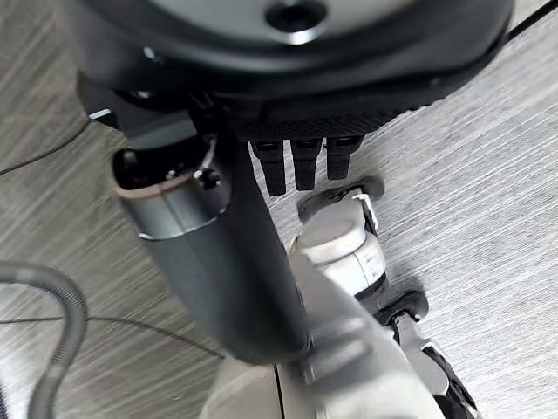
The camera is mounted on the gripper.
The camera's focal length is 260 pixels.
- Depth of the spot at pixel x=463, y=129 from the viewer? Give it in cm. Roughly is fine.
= 53
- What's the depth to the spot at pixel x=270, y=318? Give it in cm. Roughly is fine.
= 9
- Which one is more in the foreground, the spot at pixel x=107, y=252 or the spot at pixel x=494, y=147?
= spot at pixel x=494, y=147
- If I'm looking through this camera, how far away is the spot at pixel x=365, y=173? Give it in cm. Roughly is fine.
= 57
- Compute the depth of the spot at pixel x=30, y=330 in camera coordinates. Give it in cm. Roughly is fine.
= 89
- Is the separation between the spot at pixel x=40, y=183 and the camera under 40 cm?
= no
